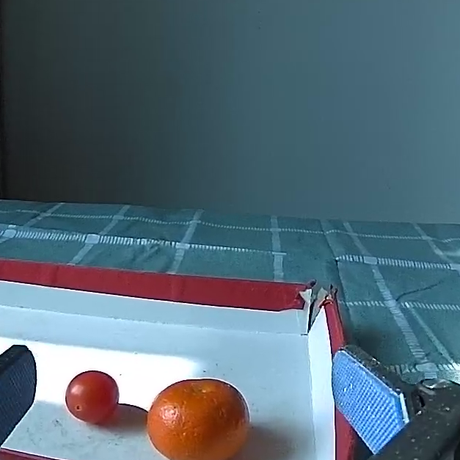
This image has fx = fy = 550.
Is the cherry tomato at (90, 397) too wide relative to a 1 centimeter gripper opening? Answer in JSON.
=> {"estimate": true}
which way would the cherry tomato at (90, 397) have to go, left or right, to be in the middle of the frame horizontally? Answer in JSON.
=> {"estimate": "right"}
